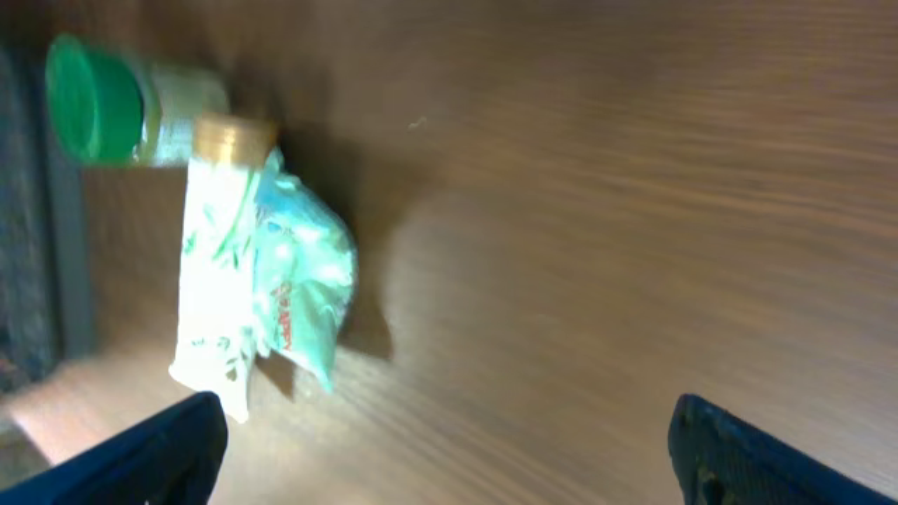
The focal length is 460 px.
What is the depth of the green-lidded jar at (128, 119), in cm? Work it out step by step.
True span: about 6.3 cm
Opposite edges: (117, 164), (143, 62)
Span in pixels = sqrt((143 - 117)^2 + (164 - 62)^2) = 105 px
Distance = focal length * true span / span in pixels = 460 * 6.3 / 105 = 27.6 cm
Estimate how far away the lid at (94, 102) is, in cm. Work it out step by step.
True span: about 6.2 cm
Opposite edges: (94, 49), (94, 162)
Span in pixels = 162 - 49 = 113 px
Distance = focal length * true span / span in pixels = 460 * 6.2 / 113 = 25.2 cm
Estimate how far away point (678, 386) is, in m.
0.187
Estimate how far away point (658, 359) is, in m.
0.190
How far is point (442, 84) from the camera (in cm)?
22.7
